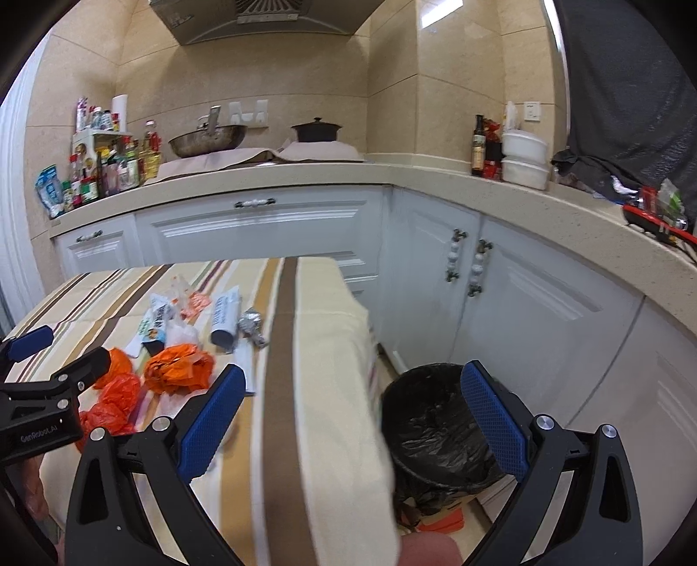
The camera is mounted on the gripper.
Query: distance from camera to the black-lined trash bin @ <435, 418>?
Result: Looks like 502 millimetres.
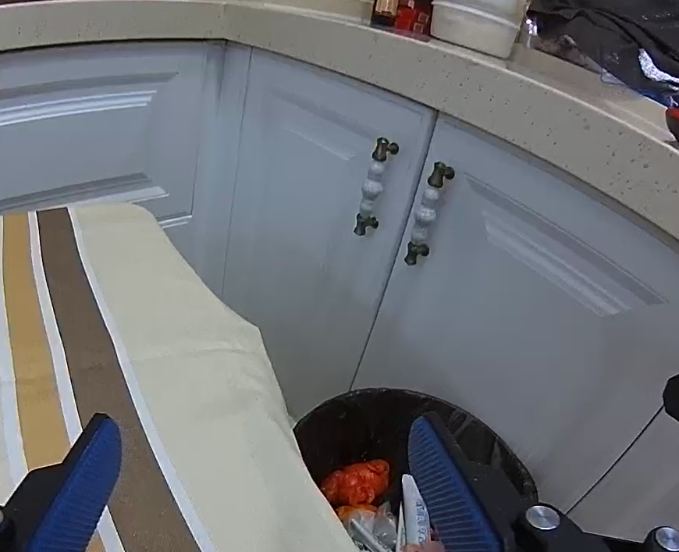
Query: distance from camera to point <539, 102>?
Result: Looks like 366 millimetres.
